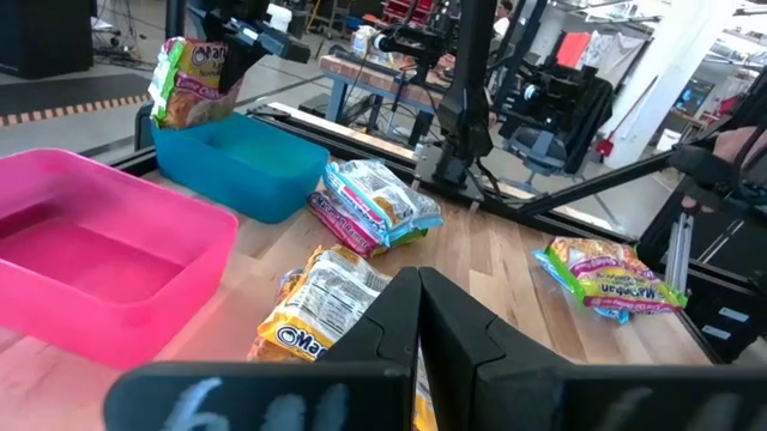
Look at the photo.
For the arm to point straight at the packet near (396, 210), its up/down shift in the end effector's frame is 8 cm down.
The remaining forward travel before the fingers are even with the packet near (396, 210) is 32 cm.
